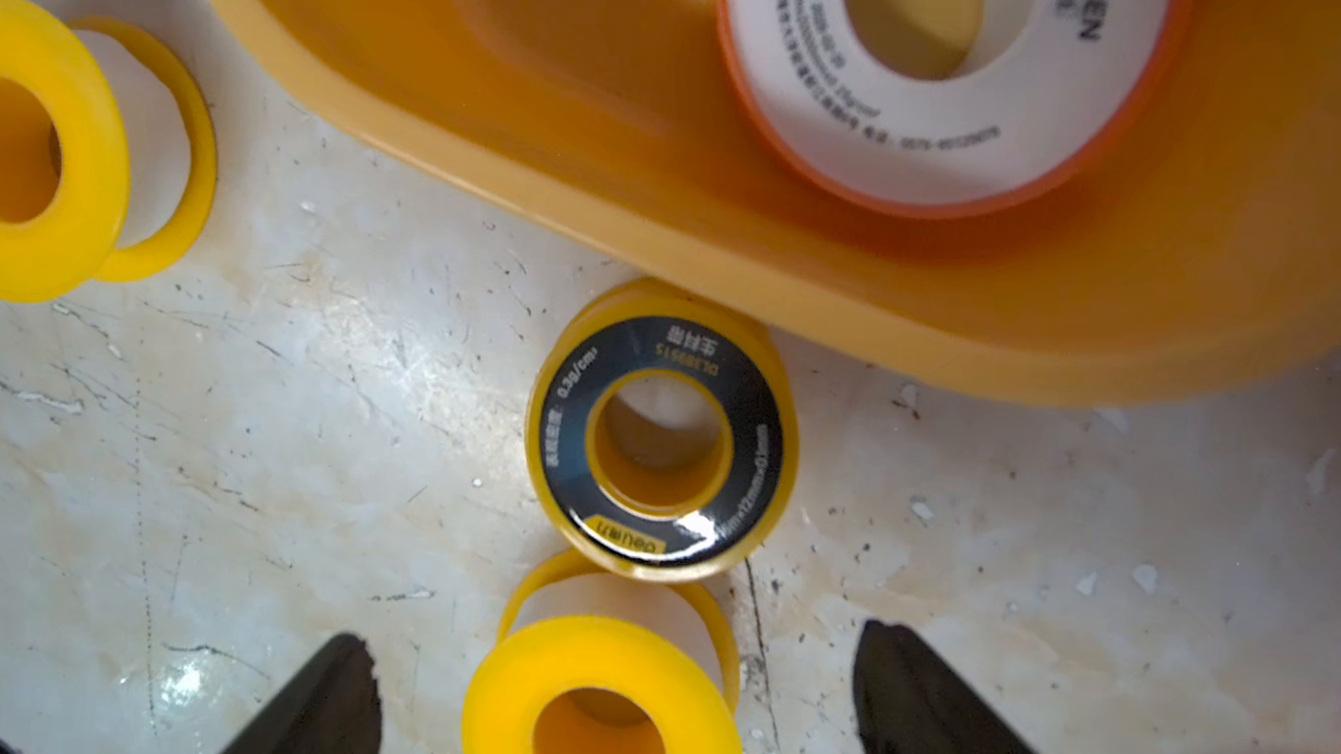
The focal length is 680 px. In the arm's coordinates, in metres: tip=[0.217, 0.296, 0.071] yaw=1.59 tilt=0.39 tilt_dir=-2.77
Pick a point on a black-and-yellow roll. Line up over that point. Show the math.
Black-and-yellow roll: pixel (657, 520)
Where the gripper would land: (653, 531)
Offset right in the picture ≈ 0.001 m
Offset up in the picture ≈ 0.002 m
Picture right, in the arm's axes = (cos(yaw), sin(yaw)) = (cos(1.59), sin(1.59)) = (-0.019, 1.000)
Picture up, in the arm's axes = (-sin(yaw), cos(yaw)) = (-1.000, -0.019)
Move = offset right × picture right + offset up × picture up = 0.001 × (-0.019, 1.000) + 0.002 × (-1.000, -0.019) = (-0.002, 0.001) m
New position = tip + move = (0.217, 0.296) + (-0.002, 0.001) = (0.215, 0.297) m
Length of the move = √((-0.002)² + 0.001²) = 0.002 m
Lined up already (within 0.02 m)? 0.002 < 0.02, so yes
